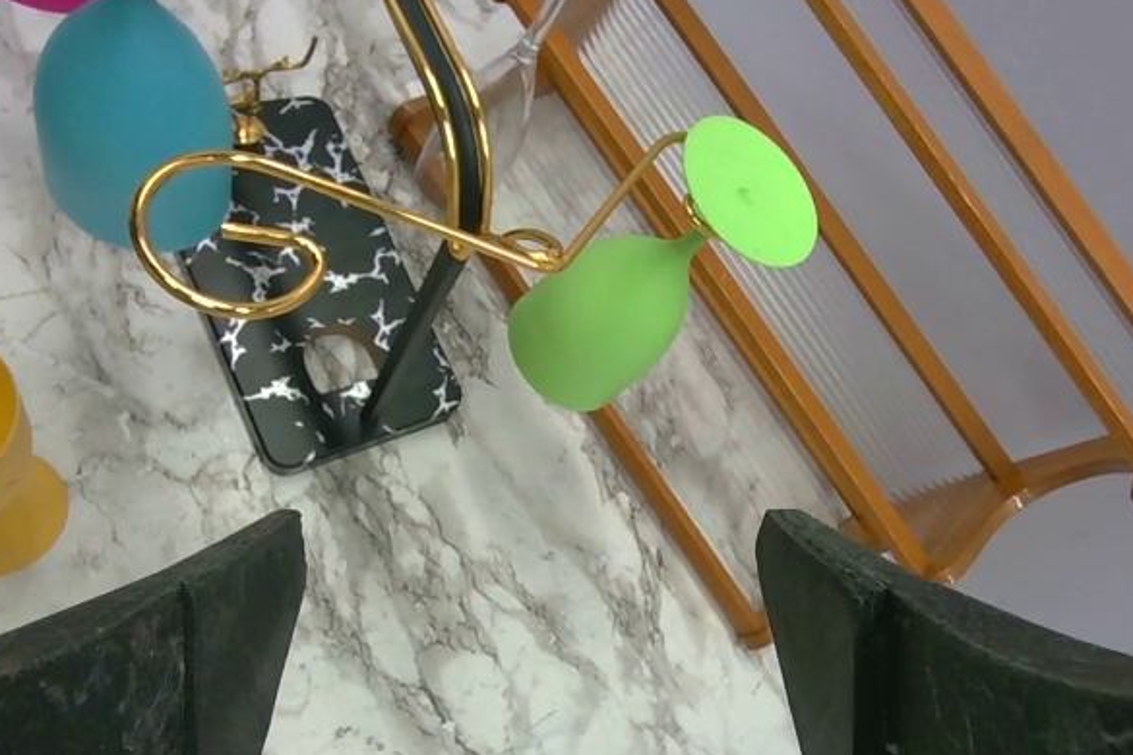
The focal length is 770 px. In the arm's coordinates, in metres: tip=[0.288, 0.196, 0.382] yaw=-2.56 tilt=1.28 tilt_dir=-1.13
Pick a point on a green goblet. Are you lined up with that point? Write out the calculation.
Green goblet: pixel (599, 320)
Where the gripper would land, going straight down: (294, 659)
Offset right in the image ≈ 0.109 m
Offset up in the image ≈ 0.156 m
Image right, in the arm's axes = (cos(yaw), sin(yaw)) = (cos(-2.56), sin(-2.56)) = (-0.836, -0.549)
Image up, in the arm's axes = (-sin(yaw), cos(yaw)) = (0.549, -0.836)
Move = offset right × image right + offset up × image up = 0.109 × (-0.836, -0.549) + 0.156 × (0.549, -0.836) = (-0.005, -0.190) m
Goal = tip + move = (0.288, 0.196) + (-0.005, -0.190) = (0.283, 0.006) m
Length of the move = √((-0.005)² + (-0.190)²) = 0.190 m
Lined up (within 0.02 m)? 0.190 ≥ 0.02, so no
